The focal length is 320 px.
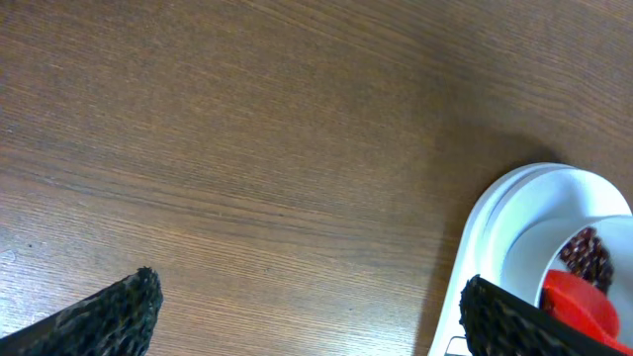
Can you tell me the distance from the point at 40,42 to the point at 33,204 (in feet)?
0.369

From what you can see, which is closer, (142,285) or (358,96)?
(142,285)

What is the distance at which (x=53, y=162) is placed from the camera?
0.225 meters

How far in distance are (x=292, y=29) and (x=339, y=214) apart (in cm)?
15.1

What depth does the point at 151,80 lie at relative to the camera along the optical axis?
0.232m

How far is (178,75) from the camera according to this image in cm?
23.6

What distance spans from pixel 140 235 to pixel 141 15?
0.527 ft

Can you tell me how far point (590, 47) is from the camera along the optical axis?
29.5cm

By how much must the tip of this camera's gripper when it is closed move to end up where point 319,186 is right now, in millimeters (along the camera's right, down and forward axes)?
(3, -27, 166)

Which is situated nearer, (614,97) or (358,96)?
(358,96)

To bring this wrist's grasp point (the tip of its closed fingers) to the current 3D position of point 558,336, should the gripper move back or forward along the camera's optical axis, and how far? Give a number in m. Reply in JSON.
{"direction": "back", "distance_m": 0.035}

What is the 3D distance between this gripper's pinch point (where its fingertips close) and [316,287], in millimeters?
181

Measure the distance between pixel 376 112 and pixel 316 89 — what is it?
0.172 feet

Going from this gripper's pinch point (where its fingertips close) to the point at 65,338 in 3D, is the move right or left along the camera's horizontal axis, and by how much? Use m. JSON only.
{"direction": "left", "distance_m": 0.047}

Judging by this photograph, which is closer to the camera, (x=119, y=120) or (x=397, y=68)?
(x=119, y=120)

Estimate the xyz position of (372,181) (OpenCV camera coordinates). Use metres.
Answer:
(0.046, 0.002, 0.268)

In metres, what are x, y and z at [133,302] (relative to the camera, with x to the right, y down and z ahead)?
(-0.047, 0.032, 0.082)

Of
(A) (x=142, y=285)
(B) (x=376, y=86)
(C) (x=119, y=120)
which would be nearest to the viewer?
(A) (x=142, y=285)

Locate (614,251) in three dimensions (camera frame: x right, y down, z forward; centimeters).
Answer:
(24.1, 5.9, 25.8)

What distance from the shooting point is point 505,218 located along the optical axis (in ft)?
0.822

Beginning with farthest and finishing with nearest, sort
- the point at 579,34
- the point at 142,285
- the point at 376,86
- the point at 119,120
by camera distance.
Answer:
the point at 579,34 > the point at 376,86 > the point at 119,120 > the point at 142,285

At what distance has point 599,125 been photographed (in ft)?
0.997

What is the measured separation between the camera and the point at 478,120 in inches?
11.06

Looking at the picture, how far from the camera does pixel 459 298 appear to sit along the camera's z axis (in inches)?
10.56

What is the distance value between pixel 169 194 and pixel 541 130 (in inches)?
12.87

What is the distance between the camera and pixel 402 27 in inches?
10.33

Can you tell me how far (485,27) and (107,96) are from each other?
0.308 meters
